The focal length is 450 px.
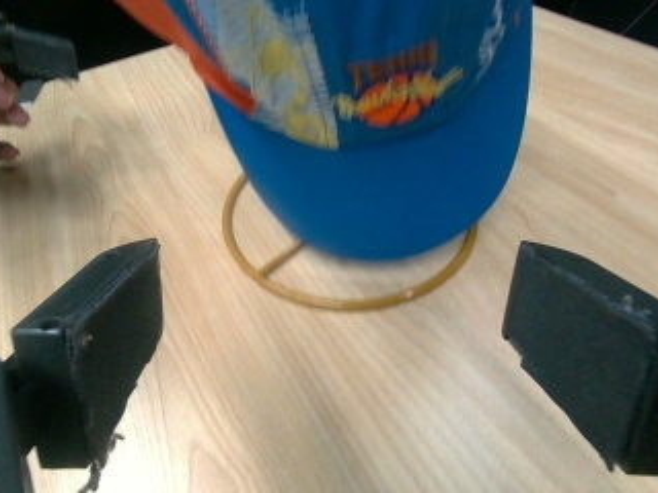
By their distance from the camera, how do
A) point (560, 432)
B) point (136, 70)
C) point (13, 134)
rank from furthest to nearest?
1. point (136, 70)
2. point (13, 134)
3. point (560, 432)

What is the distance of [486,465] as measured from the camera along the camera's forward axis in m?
0.186

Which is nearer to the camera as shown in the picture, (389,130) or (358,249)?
(389,130)

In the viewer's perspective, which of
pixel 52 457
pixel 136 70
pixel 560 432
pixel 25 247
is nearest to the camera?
pixel 52 457

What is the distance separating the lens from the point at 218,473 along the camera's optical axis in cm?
18.3

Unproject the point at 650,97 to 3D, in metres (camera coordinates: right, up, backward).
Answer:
(0.249, 0.116, -0.370)

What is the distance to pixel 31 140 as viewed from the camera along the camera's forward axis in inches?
14.34

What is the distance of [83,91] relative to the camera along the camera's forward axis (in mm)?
422

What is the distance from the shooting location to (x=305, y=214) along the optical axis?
0.229 metres

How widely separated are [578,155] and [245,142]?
9.45 inches

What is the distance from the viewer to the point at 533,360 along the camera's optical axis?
90mm

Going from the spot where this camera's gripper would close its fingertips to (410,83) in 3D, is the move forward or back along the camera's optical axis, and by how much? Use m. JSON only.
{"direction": "forward", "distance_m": 0.058}

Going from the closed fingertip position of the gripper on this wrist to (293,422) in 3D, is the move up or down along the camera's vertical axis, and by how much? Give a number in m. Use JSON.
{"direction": "down", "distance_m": 0.072}

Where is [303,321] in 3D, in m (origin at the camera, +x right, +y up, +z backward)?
(-0.014, -0.039, -0.234)

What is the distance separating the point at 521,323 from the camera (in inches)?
3.65

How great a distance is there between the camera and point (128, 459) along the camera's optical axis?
18.7cm

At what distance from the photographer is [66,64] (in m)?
0.279

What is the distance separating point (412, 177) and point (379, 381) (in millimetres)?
97

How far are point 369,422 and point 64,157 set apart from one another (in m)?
0.314

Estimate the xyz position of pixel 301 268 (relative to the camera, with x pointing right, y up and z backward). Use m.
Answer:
(-0.016, -0.012, -0.257)

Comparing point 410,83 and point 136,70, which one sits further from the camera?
point 136,70

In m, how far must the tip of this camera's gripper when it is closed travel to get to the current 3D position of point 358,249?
0.128

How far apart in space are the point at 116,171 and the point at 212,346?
0.183 meters

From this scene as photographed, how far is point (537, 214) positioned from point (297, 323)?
0.537 feet

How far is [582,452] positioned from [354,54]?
0.180 m

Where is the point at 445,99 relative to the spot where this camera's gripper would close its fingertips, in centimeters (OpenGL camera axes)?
(4.8, 6.6, -7.2)
